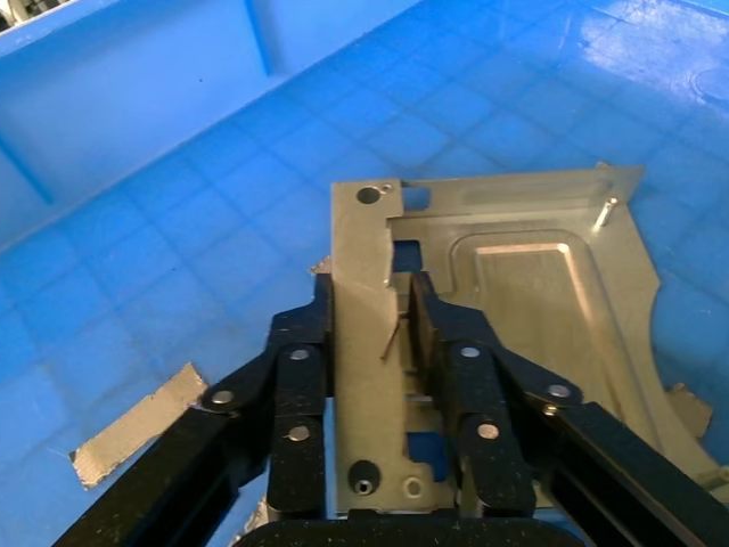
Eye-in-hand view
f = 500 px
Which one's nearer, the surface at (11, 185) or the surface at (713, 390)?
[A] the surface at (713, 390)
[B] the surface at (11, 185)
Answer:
[A]
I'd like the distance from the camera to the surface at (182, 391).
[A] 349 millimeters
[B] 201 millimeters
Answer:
[B]
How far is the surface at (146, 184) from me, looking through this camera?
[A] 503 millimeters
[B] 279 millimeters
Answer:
[B]
